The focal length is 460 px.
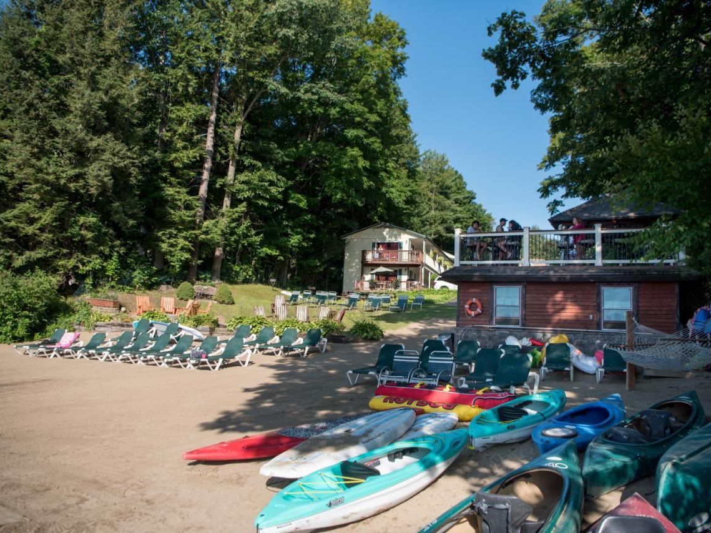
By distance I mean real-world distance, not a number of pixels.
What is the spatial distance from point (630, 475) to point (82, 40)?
96.6 feet

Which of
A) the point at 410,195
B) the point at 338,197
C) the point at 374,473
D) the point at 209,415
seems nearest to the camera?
the point at 374,473

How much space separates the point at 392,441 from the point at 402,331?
1306 cm

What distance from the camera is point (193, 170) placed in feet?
104

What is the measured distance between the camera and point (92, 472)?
20.0 ft

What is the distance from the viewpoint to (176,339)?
16647mm

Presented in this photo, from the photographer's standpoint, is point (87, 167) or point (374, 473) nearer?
point (374, 473)

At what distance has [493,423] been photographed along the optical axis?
6.95m

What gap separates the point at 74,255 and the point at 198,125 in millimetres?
12369

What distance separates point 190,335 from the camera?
14713 mm

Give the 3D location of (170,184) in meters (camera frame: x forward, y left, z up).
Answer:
(29.40, 11.73, 5.21)

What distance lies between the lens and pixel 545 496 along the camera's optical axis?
190 inches

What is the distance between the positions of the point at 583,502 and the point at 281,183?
30384 millimetres

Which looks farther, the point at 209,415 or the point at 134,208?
the point at 134,208

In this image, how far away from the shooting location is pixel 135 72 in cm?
2565

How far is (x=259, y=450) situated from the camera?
652cm

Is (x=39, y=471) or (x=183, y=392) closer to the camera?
(x=39, y=471)

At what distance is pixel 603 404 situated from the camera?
721 cm

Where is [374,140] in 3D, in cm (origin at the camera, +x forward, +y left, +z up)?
(3471, -145, 944)

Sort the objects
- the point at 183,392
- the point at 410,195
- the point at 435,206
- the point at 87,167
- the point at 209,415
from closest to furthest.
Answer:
the point at 209,415
the point at 183,392
the point at 87,167
the point at 410,195
the point at 435,206

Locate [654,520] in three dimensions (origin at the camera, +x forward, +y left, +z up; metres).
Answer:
(3.78, -2.45, -2.08)

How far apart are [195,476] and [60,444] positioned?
262cm

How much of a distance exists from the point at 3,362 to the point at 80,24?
19147 millimetres
